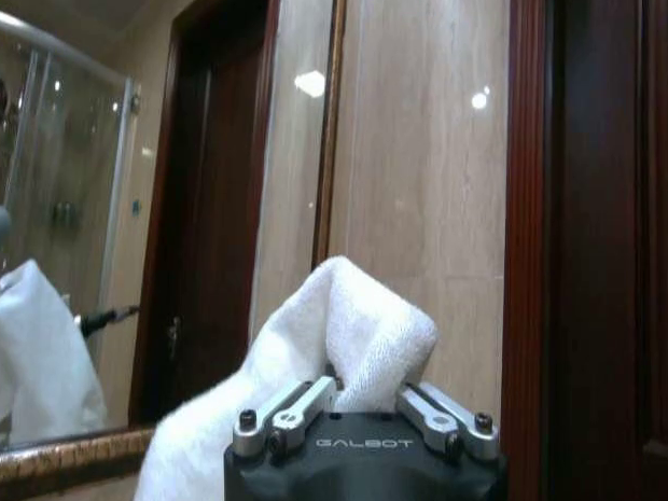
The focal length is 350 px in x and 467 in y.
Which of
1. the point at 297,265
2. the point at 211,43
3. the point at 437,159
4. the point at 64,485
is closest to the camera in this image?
the point at 64,485

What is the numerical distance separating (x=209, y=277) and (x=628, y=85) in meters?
1.345

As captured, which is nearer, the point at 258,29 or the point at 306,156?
the point at 306,156

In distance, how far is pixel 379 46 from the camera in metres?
0.974

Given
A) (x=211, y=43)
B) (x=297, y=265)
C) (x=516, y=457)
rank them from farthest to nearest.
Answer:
(x=211, y=43) > (x=297, y=265) > (x=516, y=457)

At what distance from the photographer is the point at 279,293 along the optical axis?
42.02 inches

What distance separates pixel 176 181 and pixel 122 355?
617 millimetres

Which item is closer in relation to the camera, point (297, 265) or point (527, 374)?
point (527, 374)

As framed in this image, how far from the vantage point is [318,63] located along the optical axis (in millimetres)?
1117

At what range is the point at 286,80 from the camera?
122.3 cm

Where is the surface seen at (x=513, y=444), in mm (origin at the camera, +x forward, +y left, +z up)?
(601, -311, -252)

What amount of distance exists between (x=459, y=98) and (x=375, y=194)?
25.7 centimetres

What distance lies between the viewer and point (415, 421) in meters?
0.139

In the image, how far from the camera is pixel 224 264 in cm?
137.4

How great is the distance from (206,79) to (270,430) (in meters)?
1.745

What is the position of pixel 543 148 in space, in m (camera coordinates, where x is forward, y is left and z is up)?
(0.649, -0.388, 0.142)

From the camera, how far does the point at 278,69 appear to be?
1.260 meters

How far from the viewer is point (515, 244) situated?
0.652 metres

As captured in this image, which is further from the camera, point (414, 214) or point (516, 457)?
point (414, 214)

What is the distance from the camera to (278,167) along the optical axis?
3.859ft

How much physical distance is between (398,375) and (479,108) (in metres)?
0.729

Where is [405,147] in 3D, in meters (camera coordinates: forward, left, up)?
(0.873, -0.178, 0.192)

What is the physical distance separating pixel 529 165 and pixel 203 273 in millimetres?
1225
